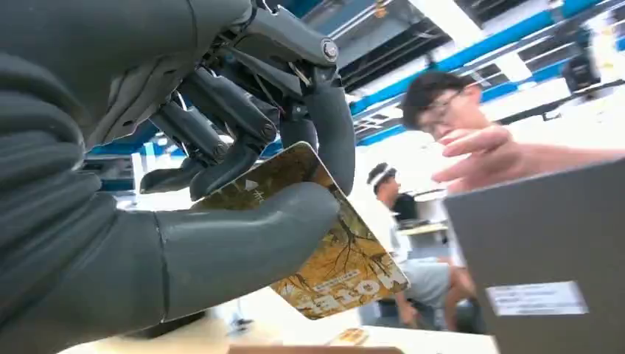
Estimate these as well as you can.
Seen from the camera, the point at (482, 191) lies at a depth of 29.3 cm.
